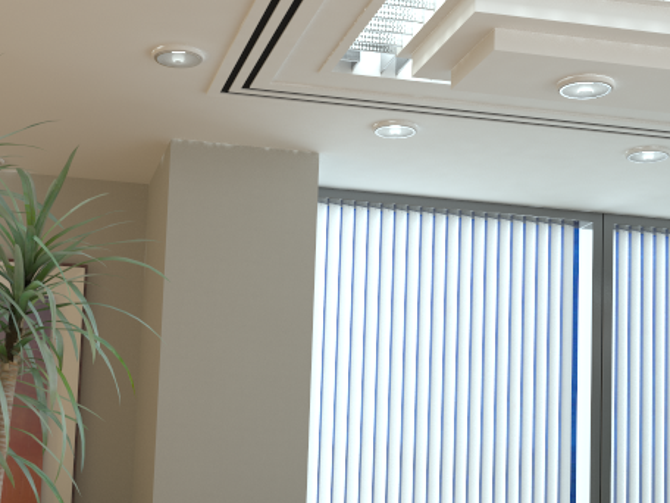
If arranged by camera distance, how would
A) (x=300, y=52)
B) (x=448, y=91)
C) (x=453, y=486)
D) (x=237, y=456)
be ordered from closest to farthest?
(x=300, y=52), (x=448, y=91), (x=237, y=456), (x=453, y=486)

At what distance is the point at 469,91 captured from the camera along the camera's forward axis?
17.9 feet

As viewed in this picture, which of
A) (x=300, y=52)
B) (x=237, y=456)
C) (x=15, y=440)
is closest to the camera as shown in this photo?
(x=300, y=52)

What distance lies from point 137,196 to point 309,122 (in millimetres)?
1566

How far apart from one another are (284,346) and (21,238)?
13.5 feet

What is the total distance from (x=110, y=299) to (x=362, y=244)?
4.97ft

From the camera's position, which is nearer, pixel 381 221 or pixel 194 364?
pixel 194 364

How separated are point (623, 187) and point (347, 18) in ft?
9.33

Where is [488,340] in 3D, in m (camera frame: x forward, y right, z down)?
(7.82, 0.91, 0.53)

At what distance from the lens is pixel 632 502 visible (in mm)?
7851

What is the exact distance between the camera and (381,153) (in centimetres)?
695

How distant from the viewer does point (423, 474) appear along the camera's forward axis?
24.8ft

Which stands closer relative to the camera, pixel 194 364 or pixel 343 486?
pixel 194 364

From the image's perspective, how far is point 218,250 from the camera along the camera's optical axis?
6.71 meters

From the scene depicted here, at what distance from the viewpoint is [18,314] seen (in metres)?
2.64

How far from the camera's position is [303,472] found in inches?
259

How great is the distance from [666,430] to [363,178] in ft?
8.09

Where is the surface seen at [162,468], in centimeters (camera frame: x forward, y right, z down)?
(640, -86, 109)

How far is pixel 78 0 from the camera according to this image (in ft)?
16.6

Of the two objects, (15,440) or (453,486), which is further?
(453,486)

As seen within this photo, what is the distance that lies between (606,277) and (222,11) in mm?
3683

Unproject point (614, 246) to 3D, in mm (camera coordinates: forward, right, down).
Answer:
(8177, 1702, -20)

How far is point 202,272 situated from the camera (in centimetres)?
666
